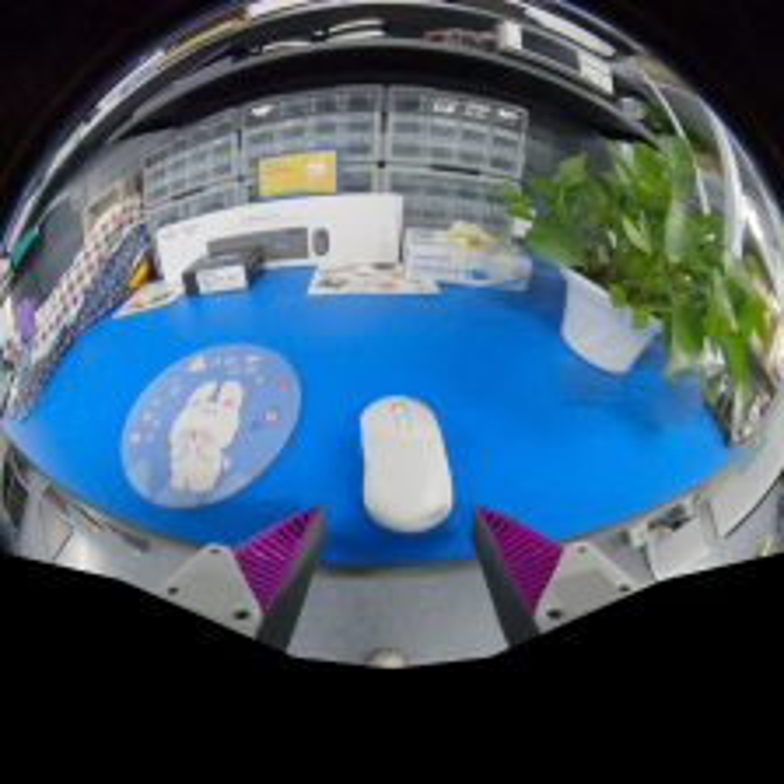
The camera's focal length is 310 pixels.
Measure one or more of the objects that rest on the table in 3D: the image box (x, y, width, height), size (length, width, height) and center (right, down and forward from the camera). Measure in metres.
- white computer mouse: [360, 396, 92, 136]; [0.110, 0.057, 0.030]; [0.008, 0.051, 0.221] m

